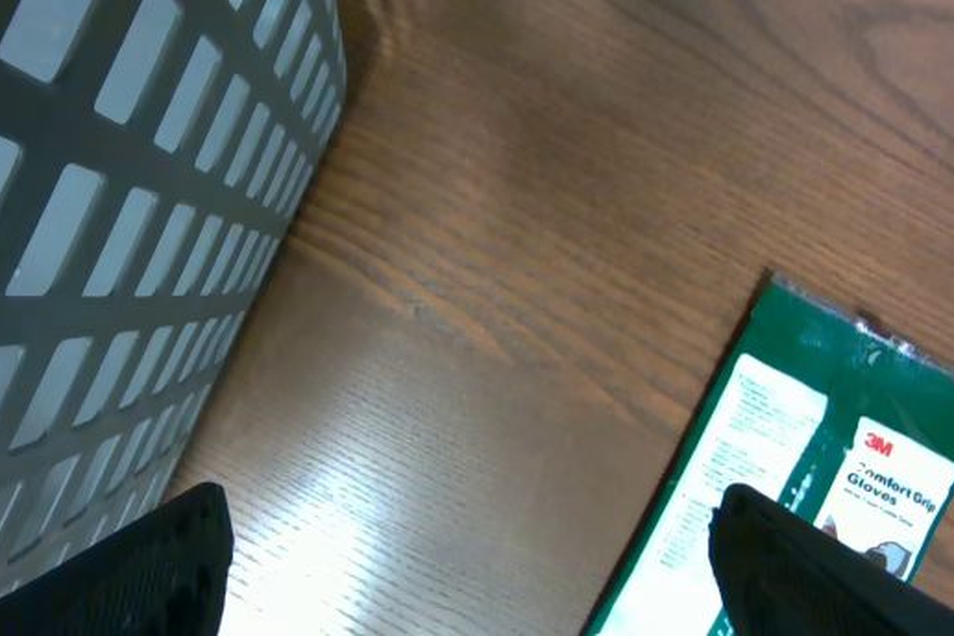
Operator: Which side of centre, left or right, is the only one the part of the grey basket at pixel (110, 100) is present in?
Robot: left
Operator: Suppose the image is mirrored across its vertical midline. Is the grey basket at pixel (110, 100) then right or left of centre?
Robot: right
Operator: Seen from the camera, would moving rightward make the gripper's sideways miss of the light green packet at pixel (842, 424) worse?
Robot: no
